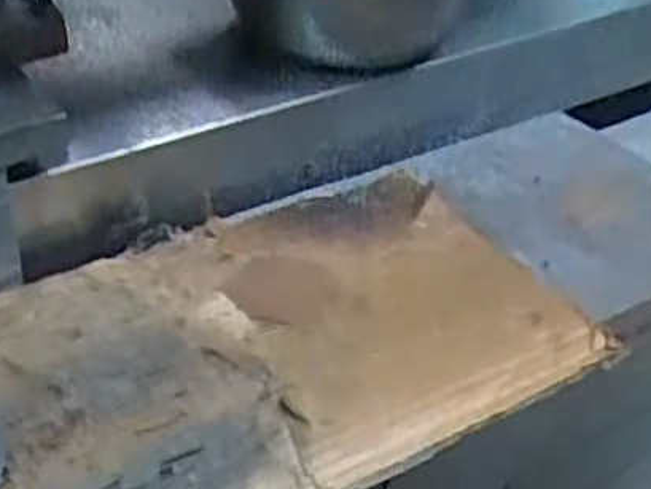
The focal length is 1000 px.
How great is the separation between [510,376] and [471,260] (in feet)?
0.328

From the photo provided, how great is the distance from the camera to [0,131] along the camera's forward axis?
20.12 inches

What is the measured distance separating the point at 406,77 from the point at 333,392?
266 millimetres

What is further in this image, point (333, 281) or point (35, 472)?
point (333, 281)

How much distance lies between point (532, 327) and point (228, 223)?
197 mm

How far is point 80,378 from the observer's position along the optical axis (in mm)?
509

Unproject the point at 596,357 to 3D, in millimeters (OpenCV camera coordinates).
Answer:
(143, 60, 525)

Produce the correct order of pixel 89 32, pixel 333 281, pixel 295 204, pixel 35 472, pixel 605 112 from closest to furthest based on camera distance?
pixel 35 472, pixel 333 281, pixel 295 204, pixel 89 32, pixel 605 112

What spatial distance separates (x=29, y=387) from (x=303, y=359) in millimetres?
139

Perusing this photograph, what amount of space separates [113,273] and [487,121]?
1.021ft

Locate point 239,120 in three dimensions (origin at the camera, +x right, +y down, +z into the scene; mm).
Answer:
(-53, -76, 628)

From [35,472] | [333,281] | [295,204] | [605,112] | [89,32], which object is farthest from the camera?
[605,112]

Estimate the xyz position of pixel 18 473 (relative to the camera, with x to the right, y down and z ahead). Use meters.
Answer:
(-0.141, 0.105, 0.455)

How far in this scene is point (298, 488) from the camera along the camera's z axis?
0.460m

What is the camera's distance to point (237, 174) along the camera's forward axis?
65.1 centimetres

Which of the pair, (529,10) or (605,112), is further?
(605,112)

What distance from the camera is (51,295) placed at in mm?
560

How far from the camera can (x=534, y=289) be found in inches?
22.63

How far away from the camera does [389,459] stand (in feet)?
1.554

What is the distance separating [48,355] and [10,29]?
0.186 m

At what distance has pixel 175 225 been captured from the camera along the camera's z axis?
2.027 feet

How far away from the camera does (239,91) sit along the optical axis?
64.1 cm

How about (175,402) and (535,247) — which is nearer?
(175,402)
